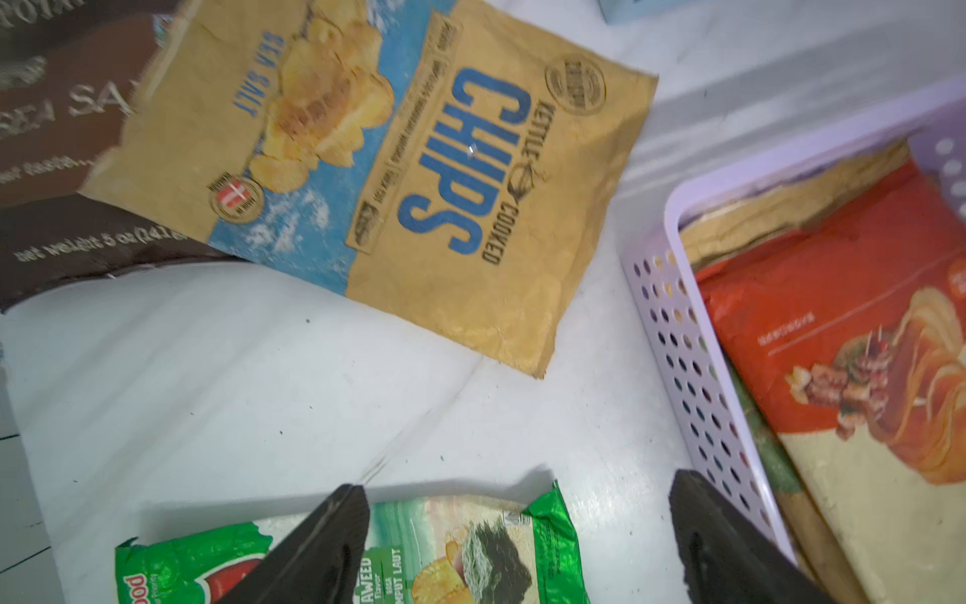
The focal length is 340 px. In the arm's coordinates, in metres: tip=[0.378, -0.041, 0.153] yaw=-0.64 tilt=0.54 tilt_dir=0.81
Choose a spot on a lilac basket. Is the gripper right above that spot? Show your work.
Lilac basket: pixel (712, 439)
Spot straight below the gripper: (484, 397)
Error right in the picture: about 0.129 m
Error up in the picture: about -0.016 m
Picture right, in the arm's axes = (cos(yaw), sin(yaw)) = (cos(-0.64), sin(-0.64)) = (0.802, -0.597)
Picture up, in the arm's axes = (-sin(yaw), cos(yaw)) = (0.597, 0.802)
Move = error right * picture right + error up * picture up = 0.129 * (0.802, -0.597) + (-0.016) * (0.597, 0.802) = (0.094, -0.090) m
Target = tip + move = (0.378, -0.041) + (0.094, -0.090) = (0.472, -0.131) m
Distance to move = sqrt(0.094^2 + (-0.090)^2) = 0.130 m
Lined up (within 0.02 m)? 0.130 >= 0.02, so no
